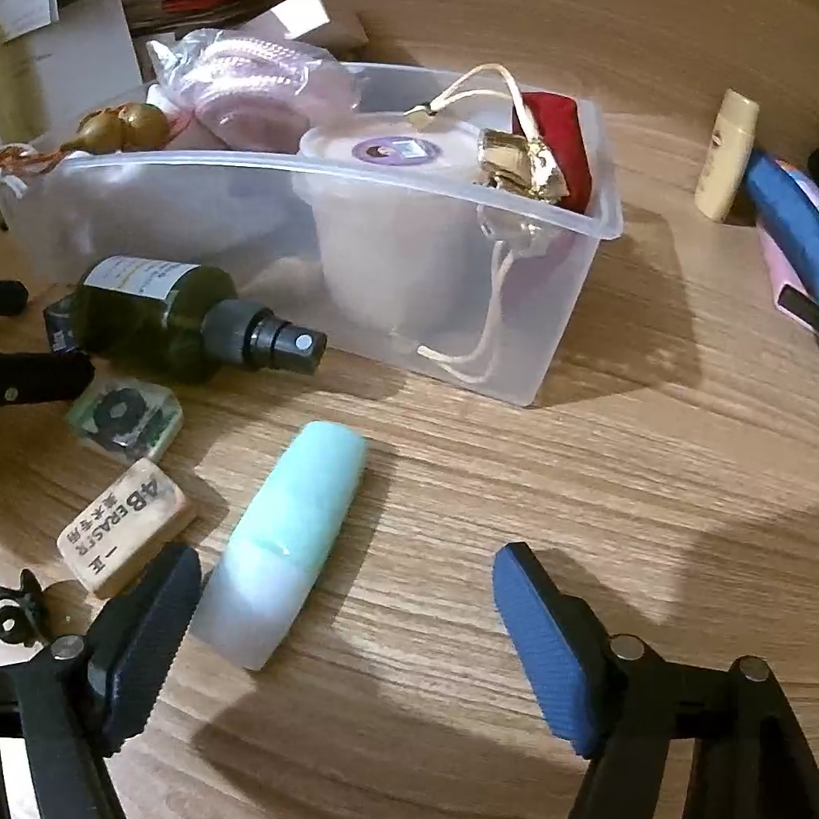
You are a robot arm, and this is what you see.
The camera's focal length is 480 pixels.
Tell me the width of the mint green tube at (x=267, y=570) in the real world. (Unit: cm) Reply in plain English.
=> A grasp on the mint green tube at (x=267, y=570) requires a jaw opening of about 2.4 centimetres.
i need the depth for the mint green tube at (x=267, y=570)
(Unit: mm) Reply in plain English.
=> The range from the camera to the mint green tube at (x=267, y=570) is 111 millimetres.
